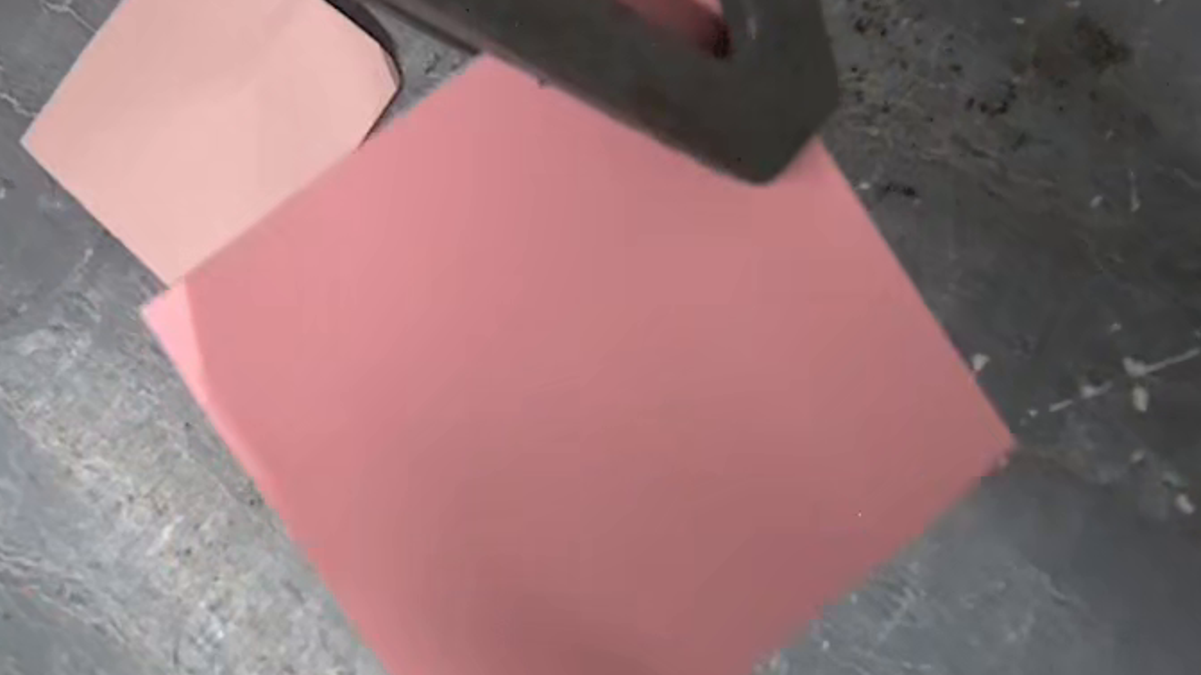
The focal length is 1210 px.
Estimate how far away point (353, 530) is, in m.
0.139
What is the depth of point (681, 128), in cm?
13.5
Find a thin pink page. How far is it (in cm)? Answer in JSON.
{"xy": [587, 387], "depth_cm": 14.2}
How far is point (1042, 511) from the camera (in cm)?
25.6
